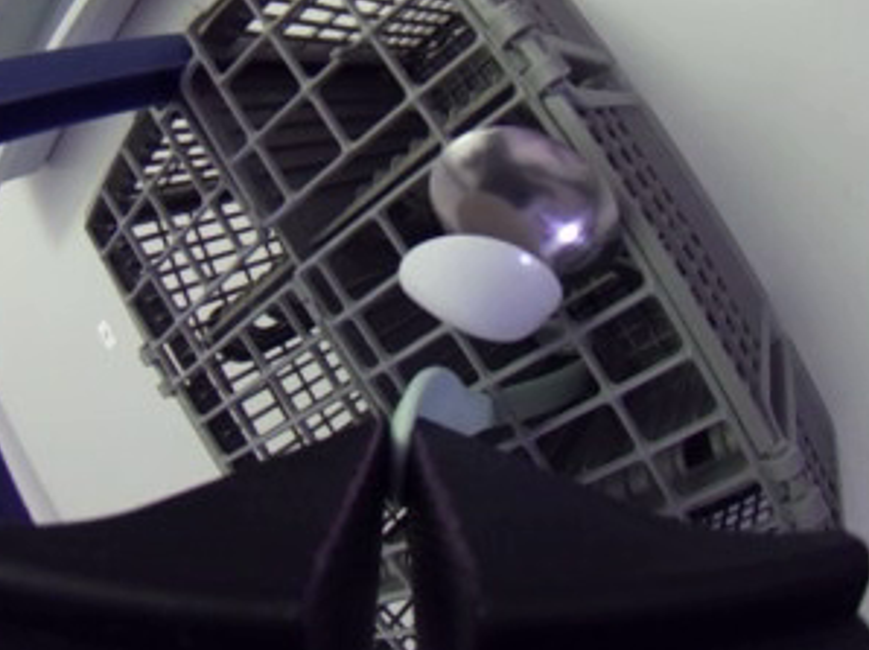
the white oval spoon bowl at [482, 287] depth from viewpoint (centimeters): 10.7
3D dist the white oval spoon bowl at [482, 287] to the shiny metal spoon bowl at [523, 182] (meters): 0.018
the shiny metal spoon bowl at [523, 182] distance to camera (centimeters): 10.5
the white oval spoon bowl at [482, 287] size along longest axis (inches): 1.0
